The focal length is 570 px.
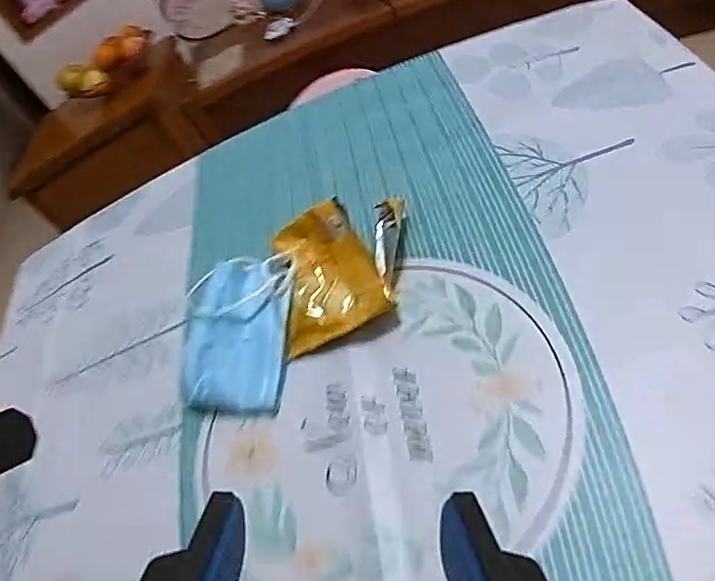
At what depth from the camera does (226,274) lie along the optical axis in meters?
0.32

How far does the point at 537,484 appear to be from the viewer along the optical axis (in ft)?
0.72

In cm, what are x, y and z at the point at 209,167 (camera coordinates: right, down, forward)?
(-12.5, -10.7, 46.7)

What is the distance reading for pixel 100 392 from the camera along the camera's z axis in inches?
14.02

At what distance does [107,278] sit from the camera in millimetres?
433

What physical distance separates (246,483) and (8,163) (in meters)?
3.05

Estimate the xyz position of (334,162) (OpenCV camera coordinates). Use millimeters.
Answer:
(-16, -92, 400)

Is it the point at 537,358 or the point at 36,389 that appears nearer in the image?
the point at 537,358

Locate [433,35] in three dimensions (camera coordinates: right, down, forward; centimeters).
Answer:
(18.5, -62.3, 127.2)

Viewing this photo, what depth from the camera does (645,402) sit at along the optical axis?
0.723ft

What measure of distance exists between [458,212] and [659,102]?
161 millimetres

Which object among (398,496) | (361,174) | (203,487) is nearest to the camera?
(398,496)

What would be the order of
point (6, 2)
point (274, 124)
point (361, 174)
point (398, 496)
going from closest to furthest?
point (398, 496) → point (361, 174) → point (274, 124) → point (6, 2)

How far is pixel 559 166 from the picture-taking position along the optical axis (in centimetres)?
31.9

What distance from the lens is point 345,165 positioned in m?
0.39

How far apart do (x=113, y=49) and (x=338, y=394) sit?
128.2 cm

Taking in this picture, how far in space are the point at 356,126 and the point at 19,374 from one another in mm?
342

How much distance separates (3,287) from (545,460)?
2.31 metres

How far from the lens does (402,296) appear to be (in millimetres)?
305

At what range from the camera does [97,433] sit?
0.34m

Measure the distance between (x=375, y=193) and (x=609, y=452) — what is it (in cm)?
21.9

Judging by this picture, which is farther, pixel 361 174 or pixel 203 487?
pixel 361 174

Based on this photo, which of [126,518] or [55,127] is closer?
[126,518]
